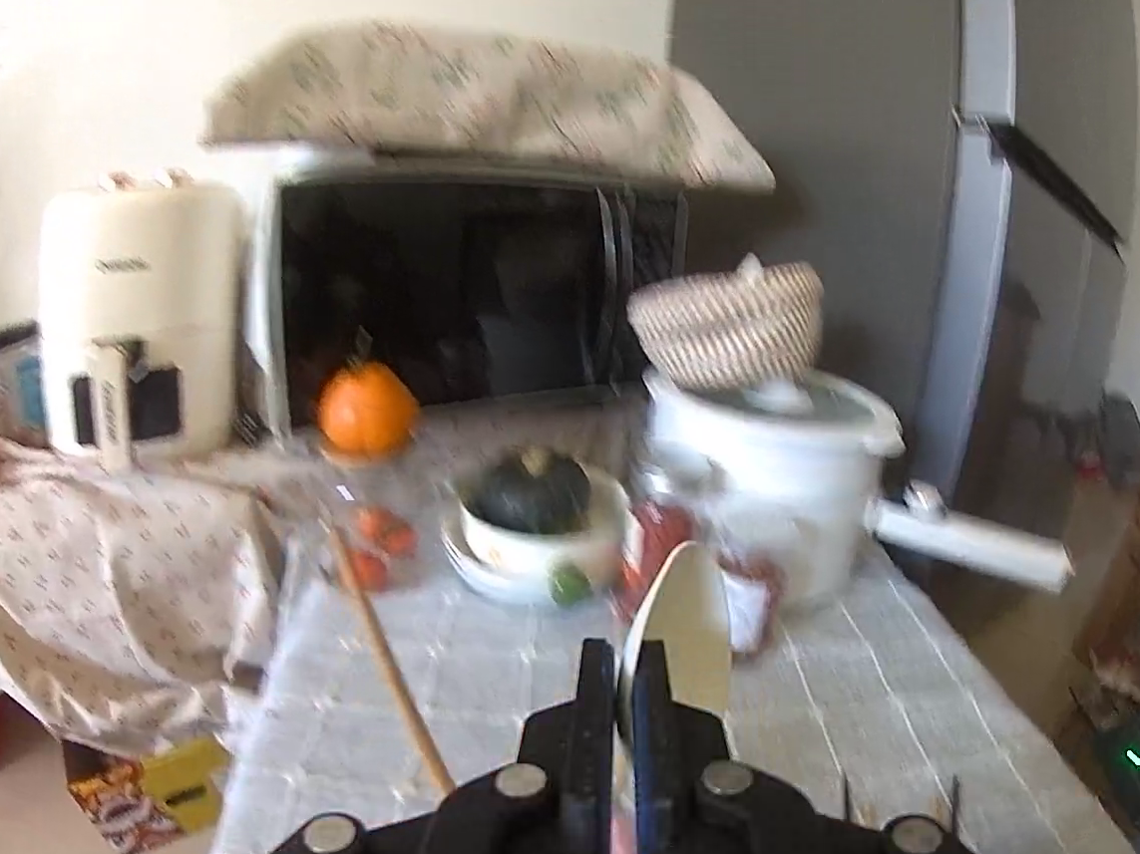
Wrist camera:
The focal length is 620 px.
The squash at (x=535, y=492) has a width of 100 mm.
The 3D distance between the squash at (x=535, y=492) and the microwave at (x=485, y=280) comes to 226 mm.
